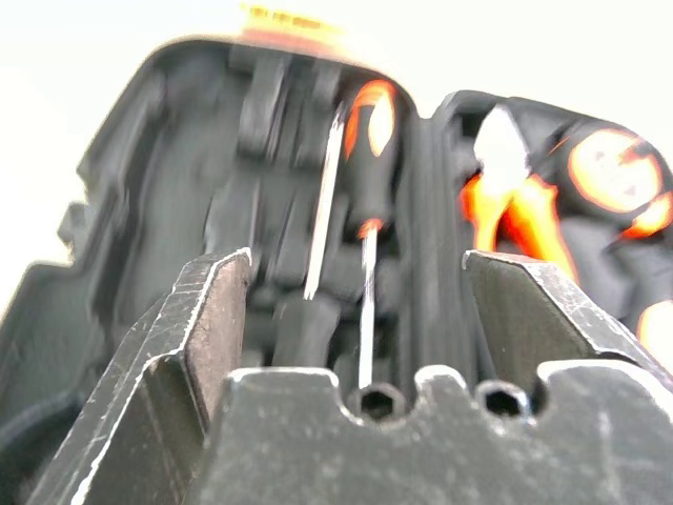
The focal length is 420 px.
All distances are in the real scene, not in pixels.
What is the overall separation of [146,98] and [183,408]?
0.585 feet

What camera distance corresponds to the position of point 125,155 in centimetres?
18.2

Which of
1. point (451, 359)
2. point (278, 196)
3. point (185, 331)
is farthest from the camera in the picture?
point (278, 196)

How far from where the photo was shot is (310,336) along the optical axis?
0.160 meters

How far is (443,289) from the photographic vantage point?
17.1 centimetres

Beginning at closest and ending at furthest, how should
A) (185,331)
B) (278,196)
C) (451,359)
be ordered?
(185,331), (451,359), (278,196)

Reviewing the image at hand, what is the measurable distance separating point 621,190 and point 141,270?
238 millimetres

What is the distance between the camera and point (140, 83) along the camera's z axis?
19.8 centimetres

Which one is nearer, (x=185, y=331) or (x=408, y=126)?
(x=185, y=331)

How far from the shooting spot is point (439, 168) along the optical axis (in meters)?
0.203

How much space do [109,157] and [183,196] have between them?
34 millimetres

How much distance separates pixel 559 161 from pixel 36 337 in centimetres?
25.0

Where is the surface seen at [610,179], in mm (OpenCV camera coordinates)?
(147, -35, 216)

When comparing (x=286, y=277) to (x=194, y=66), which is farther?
(x=194, y=66)

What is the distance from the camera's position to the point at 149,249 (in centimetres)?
17.9

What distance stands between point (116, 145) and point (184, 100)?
5.0 cm

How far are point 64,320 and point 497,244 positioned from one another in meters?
0.185

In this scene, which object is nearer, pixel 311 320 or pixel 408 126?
pixel 311 320

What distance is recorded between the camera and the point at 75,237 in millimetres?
158

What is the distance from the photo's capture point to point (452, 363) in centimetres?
15.7

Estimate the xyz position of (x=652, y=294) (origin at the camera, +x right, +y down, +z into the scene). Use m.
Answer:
(0.146, 0.022, 0.186)

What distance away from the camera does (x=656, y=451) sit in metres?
0.047

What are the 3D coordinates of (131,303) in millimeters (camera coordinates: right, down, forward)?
(-79, 23, 165)
